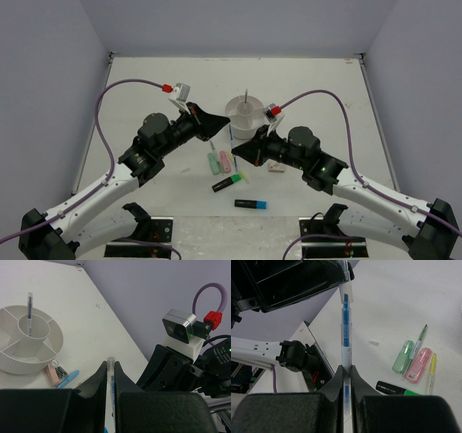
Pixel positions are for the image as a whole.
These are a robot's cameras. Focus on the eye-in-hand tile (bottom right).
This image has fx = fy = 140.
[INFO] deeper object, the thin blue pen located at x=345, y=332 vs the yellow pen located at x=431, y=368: the yellow pen
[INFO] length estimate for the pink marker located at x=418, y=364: 87 millimeters
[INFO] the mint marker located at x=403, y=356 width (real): 25 millimeters
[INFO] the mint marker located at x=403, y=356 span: 86 millimeters
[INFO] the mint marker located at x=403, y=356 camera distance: 337 millimeters
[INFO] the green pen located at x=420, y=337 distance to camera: 335 millimeters
